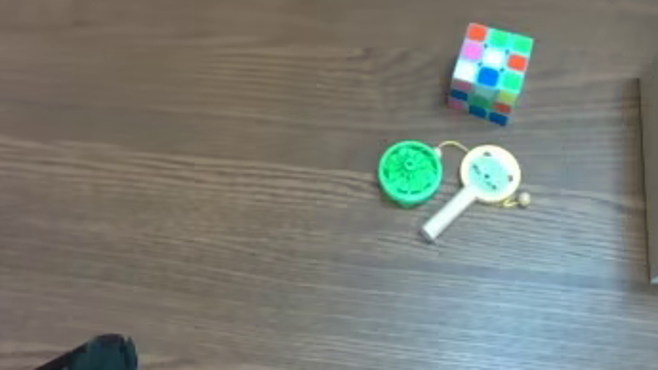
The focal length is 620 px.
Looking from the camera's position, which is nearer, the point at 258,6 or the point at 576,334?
the point at 576,334

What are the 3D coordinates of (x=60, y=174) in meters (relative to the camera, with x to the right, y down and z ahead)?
(-0.219, -0.010, 0.561)

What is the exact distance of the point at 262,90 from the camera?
0.566m

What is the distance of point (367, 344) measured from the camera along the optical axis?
0.481 meters

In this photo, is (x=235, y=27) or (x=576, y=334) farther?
(x=235, y=27)

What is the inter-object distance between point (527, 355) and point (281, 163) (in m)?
0.254

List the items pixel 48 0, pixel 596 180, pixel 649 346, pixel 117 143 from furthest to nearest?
pixel 48 0, pixel 117 143, pixel 596 180, pixel 649 346

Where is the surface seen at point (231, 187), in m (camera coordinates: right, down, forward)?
(-0.078, 0.002, 0.538)

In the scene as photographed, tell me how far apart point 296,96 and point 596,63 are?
276 millimetres

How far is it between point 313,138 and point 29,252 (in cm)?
23.9

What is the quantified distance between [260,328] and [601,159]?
0.313 meters

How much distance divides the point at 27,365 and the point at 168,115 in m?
0.218

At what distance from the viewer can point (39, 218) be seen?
550 mm

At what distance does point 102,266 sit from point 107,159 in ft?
0.300

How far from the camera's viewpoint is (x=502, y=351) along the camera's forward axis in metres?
0.465

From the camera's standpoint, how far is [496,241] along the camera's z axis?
0.494 metres

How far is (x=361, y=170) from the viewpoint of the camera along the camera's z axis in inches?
20.83

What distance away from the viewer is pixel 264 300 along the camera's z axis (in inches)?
19.80

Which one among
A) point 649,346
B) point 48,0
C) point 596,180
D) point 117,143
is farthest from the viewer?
point 48,0

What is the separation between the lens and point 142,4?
0.613 m

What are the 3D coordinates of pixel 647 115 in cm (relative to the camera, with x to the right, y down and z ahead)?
(27.7, -6.0, 50.0)

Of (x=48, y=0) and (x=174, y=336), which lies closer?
(x=174, y=336)

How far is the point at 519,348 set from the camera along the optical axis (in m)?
0.464
